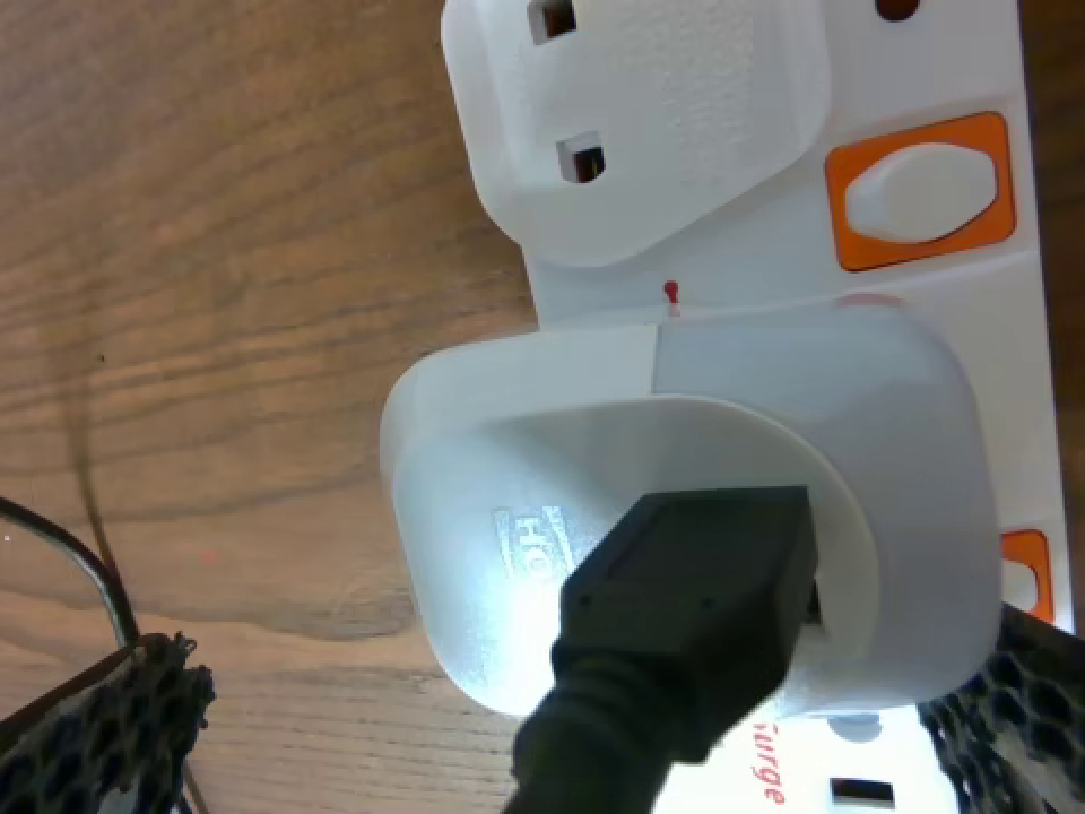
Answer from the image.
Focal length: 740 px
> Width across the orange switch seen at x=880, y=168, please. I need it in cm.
2.1 cm
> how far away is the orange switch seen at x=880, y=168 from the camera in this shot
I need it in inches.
3.5 in
